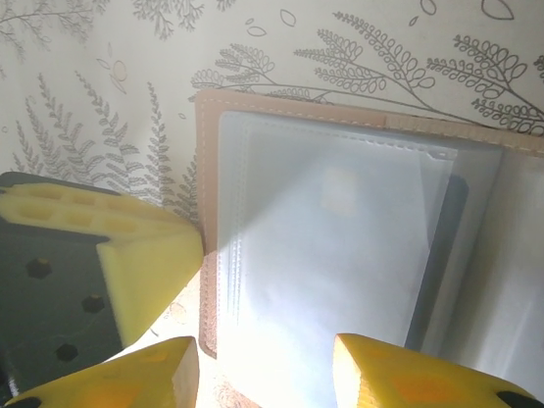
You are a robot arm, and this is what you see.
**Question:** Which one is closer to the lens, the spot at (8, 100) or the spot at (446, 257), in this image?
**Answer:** the spot at (446, 257)

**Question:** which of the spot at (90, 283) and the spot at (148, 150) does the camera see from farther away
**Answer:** the spot at (148, 150)

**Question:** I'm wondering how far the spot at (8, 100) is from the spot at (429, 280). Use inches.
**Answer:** 8.3 inches

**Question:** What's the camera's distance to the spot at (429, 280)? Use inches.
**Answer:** 3.4 inches

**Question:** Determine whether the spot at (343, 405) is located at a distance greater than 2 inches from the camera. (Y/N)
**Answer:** Y

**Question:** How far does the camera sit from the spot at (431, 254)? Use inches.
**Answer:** 3.3 inches

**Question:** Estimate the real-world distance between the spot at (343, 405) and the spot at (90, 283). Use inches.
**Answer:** 2.9 inches

